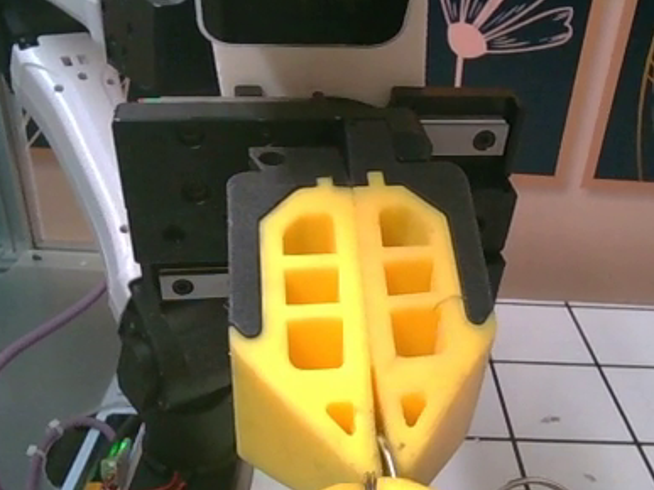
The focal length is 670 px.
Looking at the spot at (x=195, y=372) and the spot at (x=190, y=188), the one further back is the spot at (x=195, y=372).
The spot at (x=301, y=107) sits 159 mm from the camera.
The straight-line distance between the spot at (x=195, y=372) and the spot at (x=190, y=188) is 251 mm.
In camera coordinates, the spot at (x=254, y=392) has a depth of 119 mm.
